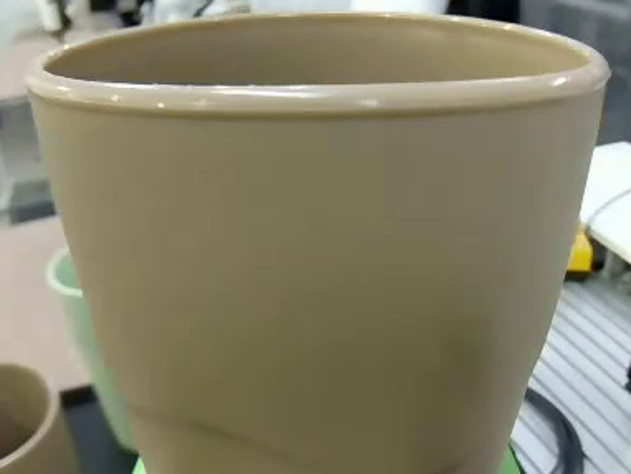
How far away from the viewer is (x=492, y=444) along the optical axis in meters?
0.086

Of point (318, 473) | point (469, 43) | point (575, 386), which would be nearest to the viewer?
point (318, 473)

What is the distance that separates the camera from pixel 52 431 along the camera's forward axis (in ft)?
0.854

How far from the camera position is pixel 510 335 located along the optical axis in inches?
2.87

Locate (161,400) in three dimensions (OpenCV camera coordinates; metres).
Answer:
(-0.020, 0.021, 0.074)

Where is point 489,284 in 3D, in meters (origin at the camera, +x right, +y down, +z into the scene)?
(0.019, 0.005, 0.065)

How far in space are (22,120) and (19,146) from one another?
498mm

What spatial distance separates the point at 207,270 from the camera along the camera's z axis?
6.0 cm

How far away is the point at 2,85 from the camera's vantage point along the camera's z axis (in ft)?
6.045

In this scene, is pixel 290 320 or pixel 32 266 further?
pixel 32 266

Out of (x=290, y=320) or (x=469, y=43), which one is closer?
(x=290, y=320)

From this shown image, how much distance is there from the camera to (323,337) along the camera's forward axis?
63 mm

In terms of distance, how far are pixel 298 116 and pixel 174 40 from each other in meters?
0.066

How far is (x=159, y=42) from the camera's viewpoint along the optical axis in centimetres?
10.5

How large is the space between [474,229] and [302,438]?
3.3 centimetres

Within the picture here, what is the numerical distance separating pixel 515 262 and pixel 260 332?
2.9 cm

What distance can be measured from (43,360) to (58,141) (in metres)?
0.555

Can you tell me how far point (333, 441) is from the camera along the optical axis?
7.2 cm

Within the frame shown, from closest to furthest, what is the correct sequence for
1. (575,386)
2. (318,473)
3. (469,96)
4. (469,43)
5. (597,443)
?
(469,96) < (318,473) < (469,43) < (597,443) < (575,386)

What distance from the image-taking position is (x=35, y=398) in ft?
0.970

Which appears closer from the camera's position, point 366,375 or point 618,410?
point 366,375

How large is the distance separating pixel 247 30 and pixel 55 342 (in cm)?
53.8

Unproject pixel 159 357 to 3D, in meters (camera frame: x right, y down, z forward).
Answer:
(-0.018, 0.014, 0.070)
